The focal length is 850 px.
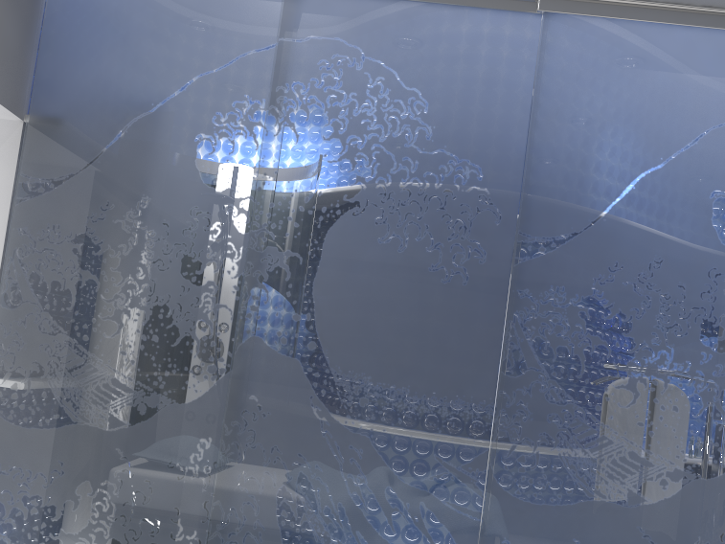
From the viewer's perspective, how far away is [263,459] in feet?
11.1

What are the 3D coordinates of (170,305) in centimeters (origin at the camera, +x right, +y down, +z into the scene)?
(-79, 14, 347)

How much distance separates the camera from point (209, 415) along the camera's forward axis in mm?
3422

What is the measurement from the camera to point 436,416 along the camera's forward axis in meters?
3.38

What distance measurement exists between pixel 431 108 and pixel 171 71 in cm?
110

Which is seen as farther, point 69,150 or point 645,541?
point 69,150

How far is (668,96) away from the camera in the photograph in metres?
3.47

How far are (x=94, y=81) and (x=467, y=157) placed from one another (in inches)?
63.1

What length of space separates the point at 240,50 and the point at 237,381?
4.55 ft

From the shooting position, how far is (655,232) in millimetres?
3416

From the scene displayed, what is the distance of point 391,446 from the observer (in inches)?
133

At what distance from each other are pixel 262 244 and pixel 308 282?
0.24 m

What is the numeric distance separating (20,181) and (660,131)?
8.64 feet

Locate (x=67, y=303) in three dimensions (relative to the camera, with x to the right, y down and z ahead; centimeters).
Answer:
(-123, 13, 348)

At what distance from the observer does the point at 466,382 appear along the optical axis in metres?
3.39

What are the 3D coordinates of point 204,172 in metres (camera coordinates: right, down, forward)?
(-0.66, -0.41, 3.53)

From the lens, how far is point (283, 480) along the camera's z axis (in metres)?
3.36

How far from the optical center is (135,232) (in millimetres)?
3512

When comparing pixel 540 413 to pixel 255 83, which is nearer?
pixel 540 413

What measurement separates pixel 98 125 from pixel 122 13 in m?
0.49
